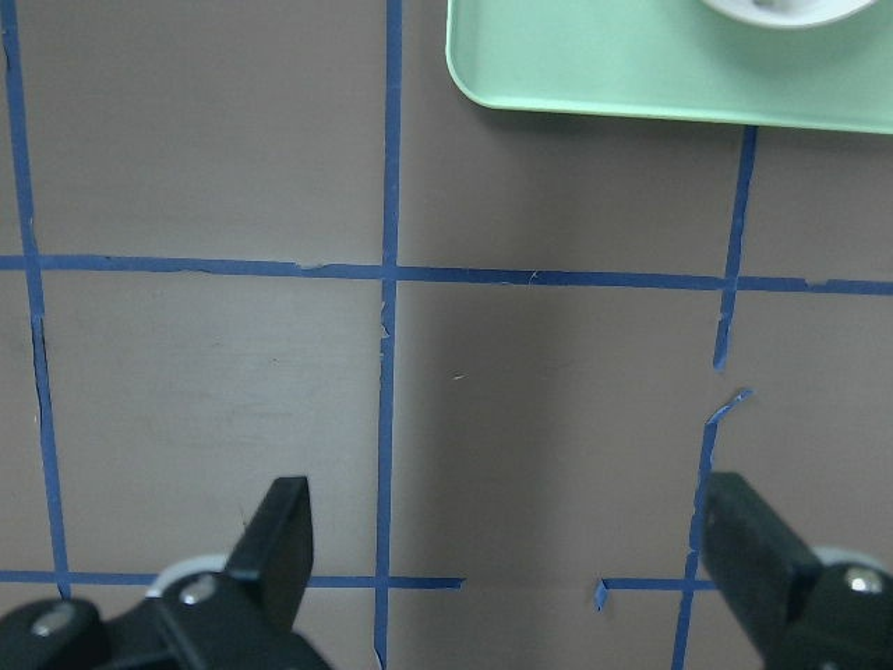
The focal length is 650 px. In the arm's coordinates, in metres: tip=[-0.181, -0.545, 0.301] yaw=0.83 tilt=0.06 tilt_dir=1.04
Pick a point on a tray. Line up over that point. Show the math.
Tray: at (659, 59)
Going straight down, the gripper lands at: (457, 305)
Gap right in the image ≈ 0.135 m
Gap up in the image ≈ 0.160 m
Image right, in the arm's axes = (cos(yaw), sin(yaw)) = (cos(0.83), sin(0.83)) = (0.675, 0.738)
Image up, in the arm's axes = (-sin(yaw), cos(yaw)) = (-0.738, 0.675)
Move = gap right · image right + gap up · image up = 0.135 · (0.675, 0.738) + 0.160 · (-0.738, 0.675) = (-0.027, 0.208) m
Target = tip + move = (-0.181, -0.545) + (-0.027, 0.208) = (-0.208, -0.337) m
Distance to move = √((-0.027)² + 0.208²) = 0.210 m
Lined up before the move (within 0.02 m)? 0.210 ≥ 0.02, so no
